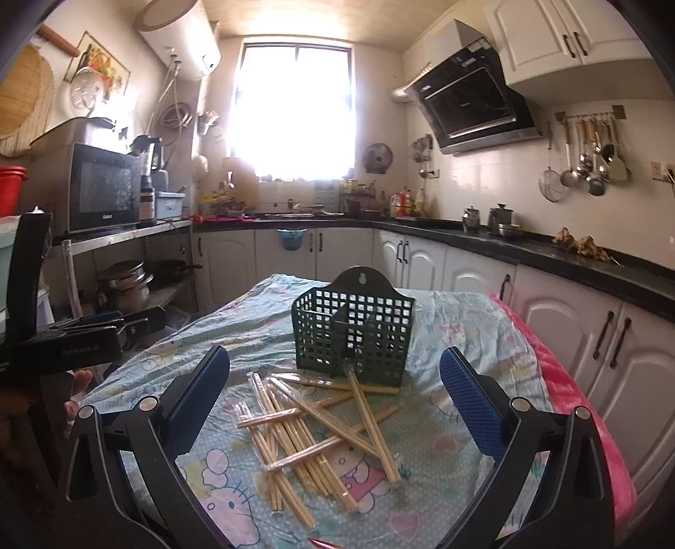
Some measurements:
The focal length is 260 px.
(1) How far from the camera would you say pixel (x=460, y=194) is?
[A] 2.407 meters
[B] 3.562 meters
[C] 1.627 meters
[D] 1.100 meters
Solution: [C] 1.627 meters
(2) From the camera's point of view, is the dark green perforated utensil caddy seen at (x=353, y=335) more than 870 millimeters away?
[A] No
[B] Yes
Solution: [A] No
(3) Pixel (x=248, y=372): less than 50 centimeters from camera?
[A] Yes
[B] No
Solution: [A] Yes
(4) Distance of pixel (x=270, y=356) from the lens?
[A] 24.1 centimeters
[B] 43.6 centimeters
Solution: [B] 43.6 centimeters
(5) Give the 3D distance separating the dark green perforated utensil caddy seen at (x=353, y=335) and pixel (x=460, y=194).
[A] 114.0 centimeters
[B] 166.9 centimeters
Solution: [B] 166.9 centimeters
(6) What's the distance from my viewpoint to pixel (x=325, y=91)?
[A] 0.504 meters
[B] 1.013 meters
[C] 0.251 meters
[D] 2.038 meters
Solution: [D] 2.038 meters
